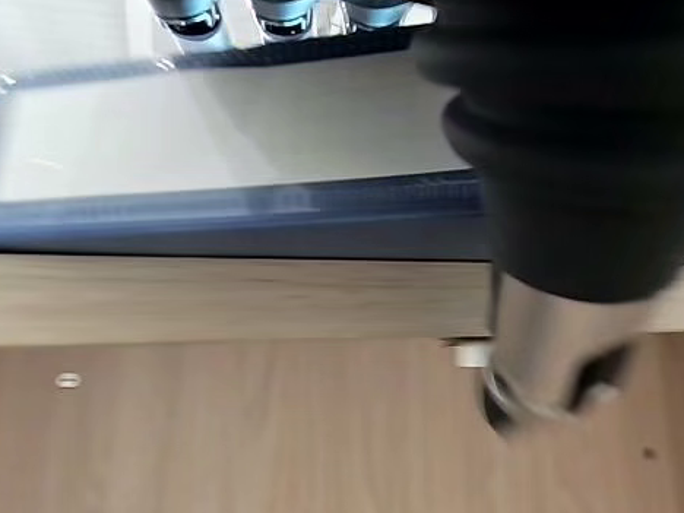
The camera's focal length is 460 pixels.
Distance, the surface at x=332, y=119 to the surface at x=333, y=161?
1.2 centimetres

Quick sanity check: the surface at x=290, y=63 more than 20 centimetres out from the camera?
No

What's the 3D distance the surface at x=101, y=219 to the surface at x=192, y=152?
2.6 centimetres

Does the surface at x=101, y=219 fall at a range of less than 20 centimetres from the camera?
Yes

